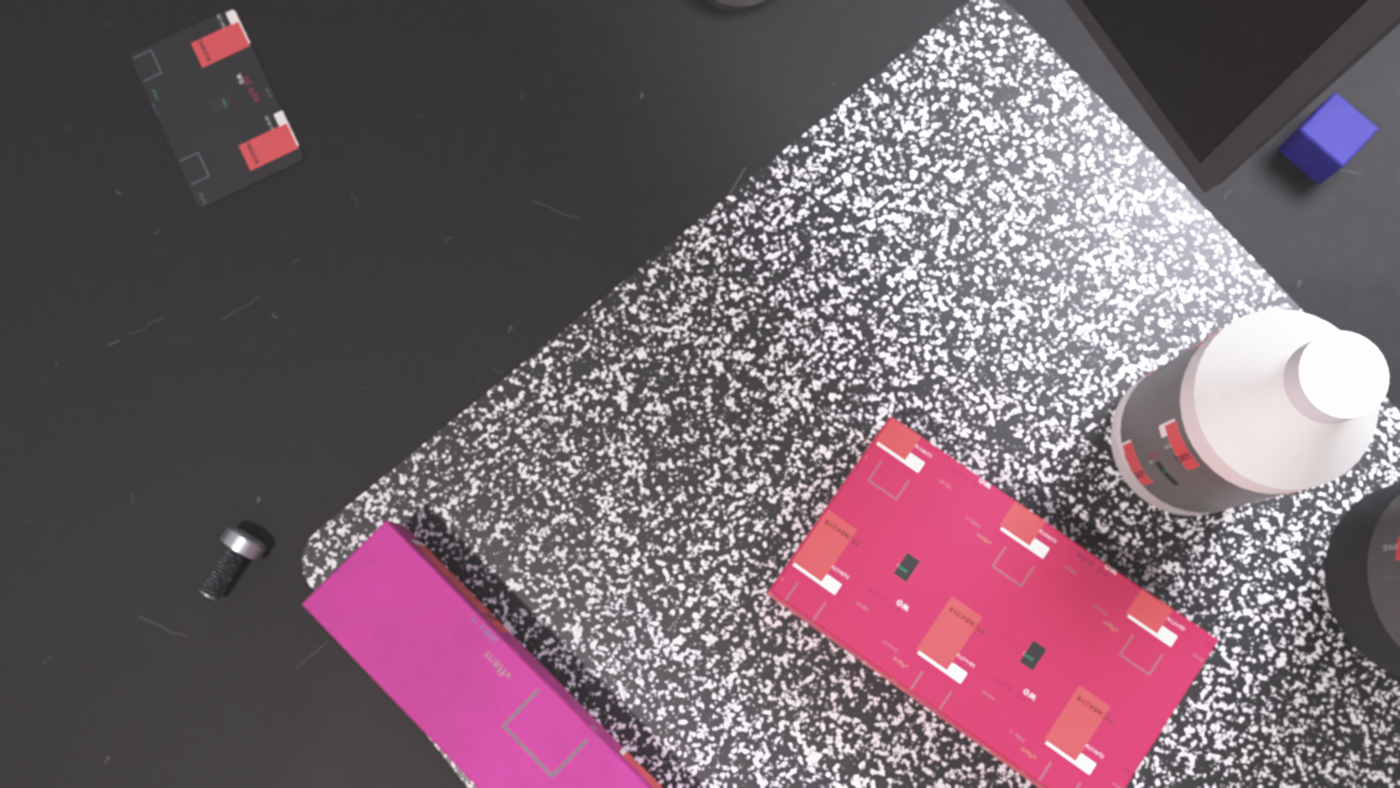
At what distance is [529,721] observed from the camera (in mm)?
548

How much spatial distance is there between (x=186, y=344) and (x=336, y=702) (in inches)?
7.00

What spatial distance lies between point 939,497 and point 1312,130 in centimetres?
24.1

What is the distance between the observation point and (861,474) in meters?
0.566

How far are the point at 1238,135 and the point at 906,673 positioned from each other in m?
0.245

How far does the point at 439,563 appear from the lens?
0.588 meters

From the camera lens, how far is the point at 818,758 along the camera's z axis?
581 mm

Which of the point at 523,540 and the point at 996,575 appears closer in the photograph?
the point at 996,575

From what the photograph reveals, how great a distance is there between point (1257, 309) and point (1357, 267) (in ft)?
0.169

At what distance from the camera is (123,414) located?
0.611 meters

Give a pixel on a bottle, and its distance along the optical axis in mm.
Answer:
(1250, 414), 481 mm

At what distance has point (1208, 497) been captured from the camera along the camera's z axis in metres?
0.543

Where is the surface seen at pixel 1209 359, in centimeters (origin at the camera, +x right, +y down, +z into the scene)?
(18.9, -1.3, 49.9)

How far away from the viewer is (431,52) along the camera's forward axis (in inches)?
25.25

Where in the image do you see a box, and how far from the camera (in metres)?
(991, 617), 0.555 metres

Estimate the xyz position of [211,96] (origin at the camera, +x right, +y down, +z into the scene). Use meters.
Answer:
(-0.232, -0.141, 0.637)

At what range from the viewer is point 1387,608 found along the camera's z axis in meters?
0.541

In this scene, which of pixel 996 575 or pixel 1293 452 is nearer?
pixel 1293 452

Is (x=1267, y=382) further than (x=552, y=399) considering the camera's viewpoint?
No
